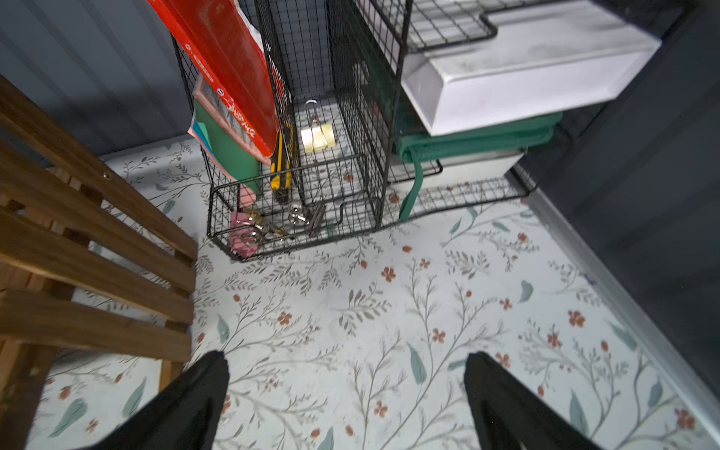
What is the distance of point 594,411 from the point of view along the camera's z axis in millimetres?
230

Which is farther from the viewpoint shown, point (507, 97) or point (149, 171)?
point (149, 171)

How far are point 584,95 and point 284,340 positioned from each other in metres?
0.350

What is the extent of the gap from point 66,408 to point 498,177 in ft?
1.826

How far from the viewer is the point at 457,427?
229 millimetres

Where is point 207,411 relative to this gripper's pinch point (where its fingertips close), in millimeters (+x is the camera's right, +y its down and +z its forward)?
(-47, 8, -12)

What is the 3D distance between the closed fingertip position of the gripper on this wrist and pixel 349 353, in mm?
186

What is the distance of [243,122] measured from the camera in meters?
0.321

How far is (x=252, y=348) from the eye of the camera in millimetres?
270

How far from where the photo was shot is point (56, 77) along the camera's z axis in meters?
0.348

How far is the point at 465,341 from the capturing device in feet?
0.866

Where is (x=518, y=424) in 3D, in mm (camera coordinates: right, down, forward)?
(46, 51, 68)

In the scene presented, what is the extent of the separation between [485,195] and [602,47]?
0.189 meters

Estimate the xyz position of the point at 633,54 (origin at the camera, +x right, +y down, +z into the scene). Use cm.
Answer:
(21.5, -11.6, 19.0)

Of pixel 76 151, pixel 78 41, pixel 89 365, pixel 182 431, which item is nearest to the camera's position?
pixel 182 431

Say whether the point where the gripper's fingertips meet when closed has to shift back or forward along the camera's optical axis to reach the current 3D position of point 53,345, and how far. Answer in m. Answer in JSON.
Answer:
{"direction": "forward", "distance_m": 0.057}

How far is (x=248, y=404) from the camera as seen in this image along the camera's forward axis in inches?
9.66

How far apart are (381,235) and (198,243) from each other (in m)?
0.244

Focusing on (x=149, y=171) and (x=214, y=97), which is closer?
(x=214, y=97)

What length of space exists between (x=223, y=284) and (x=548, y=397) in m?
0.358

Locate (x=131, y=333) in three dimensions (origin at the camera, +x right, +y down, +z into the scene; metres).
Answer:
(-0.173, 0.084, 0.201)

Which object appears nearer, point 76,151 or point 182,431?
point 182,431

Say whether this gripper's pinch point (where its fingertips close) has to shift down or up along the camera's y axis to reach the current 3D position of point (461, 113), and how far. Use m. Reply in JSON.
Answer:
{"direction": "up", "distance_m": 0.128}

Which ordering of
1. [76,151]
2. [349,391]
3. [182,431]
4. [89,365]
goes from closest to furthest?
1. [182,431]
2. [76,151]
3. [349,391]
4. [89,365]

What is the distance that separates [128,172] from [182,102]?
0.137 m

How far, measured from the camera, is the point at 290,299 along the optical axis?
29.5 centimetres

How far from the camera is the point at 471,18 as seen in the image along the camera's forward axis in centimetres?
19.2
